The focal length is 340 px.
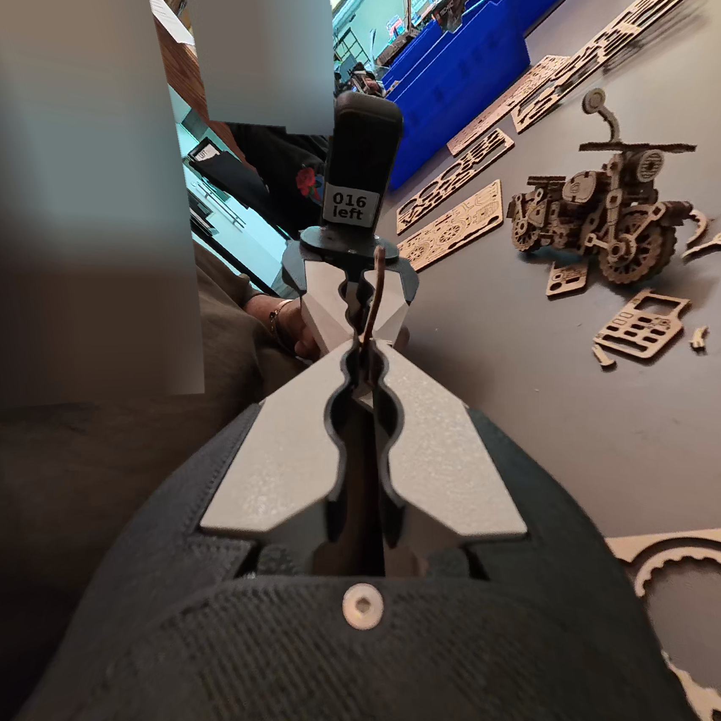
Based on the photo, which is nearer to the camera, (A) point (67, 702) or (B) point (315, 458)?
(A) point (67, 702)

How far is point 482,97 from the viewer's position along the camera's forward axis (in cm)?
55.0

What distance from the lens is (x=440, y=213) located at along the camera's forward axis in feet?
1.381

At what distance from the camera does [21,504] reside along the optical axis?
14.9 cm

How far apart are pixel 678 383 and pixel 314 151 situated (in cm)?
122.6

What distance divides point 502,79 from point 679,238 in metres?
0.517

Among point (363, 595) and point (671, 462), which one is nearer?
point (363, 595)

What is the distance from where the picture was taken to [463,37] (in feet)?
1.648

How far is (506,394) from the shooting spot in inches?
7.57

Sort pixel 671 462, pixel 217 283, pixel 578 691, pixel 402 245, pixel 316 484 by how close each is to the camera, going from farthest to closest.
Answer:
pixel 402 245 → pixel 217 283 → pixel 671 462 → pixel 316 484 → pixel 578 691

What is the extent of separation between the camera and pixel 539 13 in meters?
0.684

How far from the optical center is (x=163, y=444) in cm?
20.3

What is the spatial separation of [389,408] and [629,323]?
142 millimetres

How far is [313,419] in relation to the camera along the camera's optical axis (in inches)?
3.52

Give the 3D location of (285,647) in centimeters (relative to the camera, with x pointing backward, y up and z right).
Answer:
(-4.5, -3.9, -1.0)

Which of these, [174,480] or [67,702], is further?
[174,480]

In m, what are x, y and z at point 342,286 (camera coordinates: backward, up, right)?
(-0.207, 0.044, -0.011)

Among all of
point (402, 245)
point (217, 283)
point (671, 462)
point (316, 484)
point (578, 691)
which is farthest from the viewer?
point (402, 245)

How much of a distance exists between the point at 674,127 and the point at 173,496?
1.160 ft

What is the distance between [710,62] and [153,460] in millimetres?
464

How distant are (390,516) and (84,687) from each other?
53 mm

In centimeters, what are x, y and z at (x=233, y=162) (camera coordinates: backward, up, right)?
(-134.9, 75.9, -48.9)

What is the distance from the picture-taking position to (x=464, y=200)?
395mm
